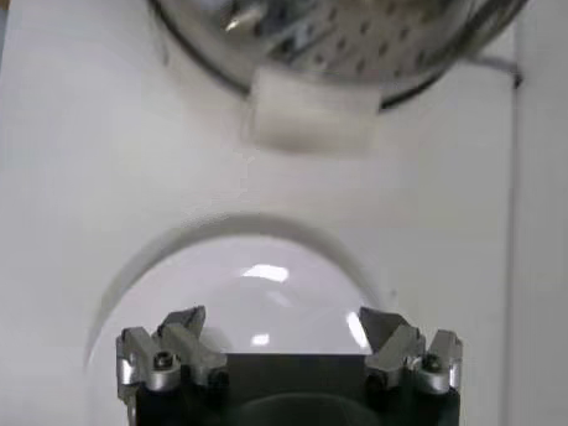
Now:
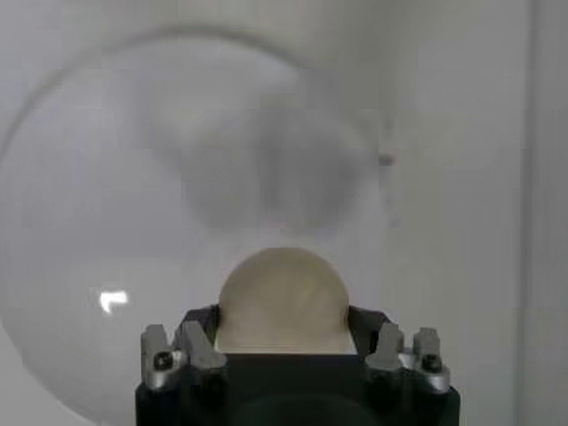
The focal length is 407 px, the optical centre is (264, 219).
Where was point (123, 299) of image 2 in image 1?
hidden
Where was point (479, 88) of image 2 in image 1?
[498, 231]
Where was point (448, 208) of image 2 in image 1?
[472, 334]
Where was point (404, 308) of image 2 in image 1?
hidden
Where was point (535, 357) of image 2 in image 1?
out of view
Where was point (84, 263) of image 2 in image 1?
hidden
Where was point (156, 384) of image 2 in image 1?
on the gripper
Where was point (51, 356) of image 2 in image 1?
out of view
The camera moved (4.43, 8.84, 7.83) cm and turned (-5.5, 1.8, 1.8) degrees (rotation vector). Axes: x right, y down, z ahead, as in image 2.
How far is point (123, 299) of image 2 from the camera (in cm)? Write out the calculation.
Same point in image 1: hidden, so can't triangulate
Estimated depth ≈ 33.5 cm
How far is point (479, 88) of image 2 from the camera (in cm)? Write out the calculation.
Same point in image 1: (498, 231)
Lens distortion: small
Without the rotation = (498, 231) rotated by (5.5, -1.8, -1.8) degrees = (482, 185)
Disparity in y = 185 − 88 = 97 px
Pixels from centre = 185 − 219 = -34 px
Depth = (focal length × move down − pixels from centre × move ahead) / disparity = (407 × 8.84 − (-34) × 7.83) / 97 = (3597.88 − (-266.22)) / 97 = 3864.1 / 97 = 39.8 cm
